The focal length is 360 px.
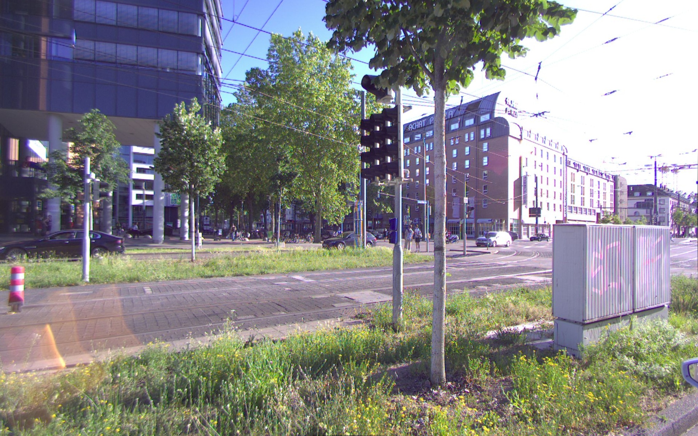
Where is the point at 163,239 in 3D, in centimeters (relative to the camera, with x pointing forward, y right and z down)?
(3113, -1635, 160)

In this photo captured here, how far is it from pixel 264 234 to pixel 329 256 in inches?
1235

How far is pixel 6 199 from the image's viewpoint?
28572 mm

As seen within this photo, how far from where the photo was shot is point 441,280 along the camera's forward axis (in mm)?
10965

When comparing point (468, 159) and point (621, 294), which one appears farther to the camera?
point (468, 159)

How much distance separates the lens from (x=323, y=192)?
36328mm

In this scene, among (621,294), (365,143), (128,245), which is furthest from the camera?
(128,245)

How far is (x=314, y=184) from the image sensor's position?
38987 mm

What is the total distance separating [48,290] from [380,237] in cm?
4429

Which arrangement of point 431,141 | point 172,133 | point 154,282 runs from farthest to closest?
point 172,133, point 154,282, point 431,141

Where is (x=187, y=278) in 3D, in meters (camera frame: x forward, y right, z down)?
(10.69, -4.90, 1.65)

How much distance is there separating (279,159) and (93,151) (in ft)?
38.3

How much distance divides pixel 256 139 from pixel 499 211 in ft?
177

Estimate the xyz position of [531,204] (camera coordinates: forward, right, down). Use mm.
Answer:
(68623, 34470, -2966)

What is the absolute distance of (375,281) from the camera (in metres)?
10.5

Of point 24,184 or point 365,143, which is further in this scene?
point 24,184

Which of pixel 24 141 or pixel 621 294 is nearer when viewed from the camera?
pixel 621 294

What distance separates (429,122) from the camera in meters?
3.21

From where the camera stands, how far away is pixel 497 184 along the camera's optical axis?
230ft

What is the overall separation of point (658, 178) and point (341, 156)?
104ft

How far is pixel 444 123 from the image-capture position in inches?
128

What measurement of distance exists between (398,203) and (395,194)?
18 centimetres

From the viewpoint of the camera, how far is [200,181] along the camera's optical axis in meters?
14.2
